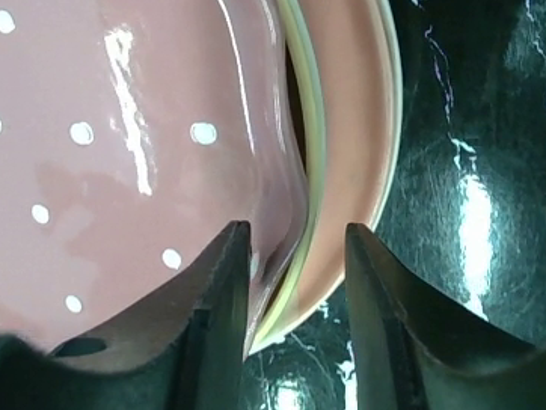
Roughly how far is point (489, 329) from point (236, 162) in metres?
0.091

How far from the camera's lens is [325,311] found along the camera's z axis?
0.870 feet

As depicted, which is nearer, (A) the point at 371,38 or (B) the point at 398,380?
(B) the point at 398,380

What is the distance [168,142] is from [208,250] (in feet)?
0.164

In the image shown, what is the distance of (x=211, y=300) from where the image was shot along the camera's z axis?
0.094 meters

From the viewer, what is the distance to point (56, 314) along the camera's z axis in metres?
0.207

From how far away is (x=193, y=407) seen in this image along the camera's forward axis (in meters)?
0.075

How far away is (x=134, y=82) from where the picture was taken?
15.7 cm

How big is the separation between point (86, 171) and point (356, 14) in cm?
9.0

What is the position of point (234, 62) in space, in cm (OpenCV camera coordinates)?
(-1.0, -3.6, 14.7)

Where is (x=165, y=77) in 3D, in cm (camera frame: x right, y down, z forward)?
(-2.8, -3.3, 15.4)

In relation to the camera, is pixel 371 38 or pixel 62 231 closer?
pixel 371 38

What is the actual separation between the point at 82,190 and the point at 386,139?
0.092 meters

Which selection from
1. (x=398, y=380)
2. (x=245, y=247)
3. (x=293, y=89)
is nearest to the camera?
(x=398, y=380)

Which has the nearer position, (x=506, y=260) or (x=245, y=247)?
(x=245, y=247)

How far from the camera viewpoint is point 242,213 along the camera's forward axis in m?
0.164

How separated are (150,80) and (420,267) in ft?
0.459

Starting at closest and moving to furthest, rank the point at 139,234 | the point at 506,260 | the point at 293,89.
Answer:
1. the point at 293,89
2. the point at 139,234
3. the point at 506,260

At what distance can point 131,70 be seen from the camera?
0.511ft

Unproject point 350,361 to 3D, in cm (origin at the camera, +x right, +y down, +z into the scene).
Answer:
(3.5, 7.0, 27.2)

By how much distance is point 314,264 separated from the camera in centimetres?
19.8

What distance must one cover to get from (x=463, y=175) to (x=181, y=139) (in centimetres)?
11.4

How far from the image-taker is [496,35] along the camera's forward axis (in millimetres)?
195
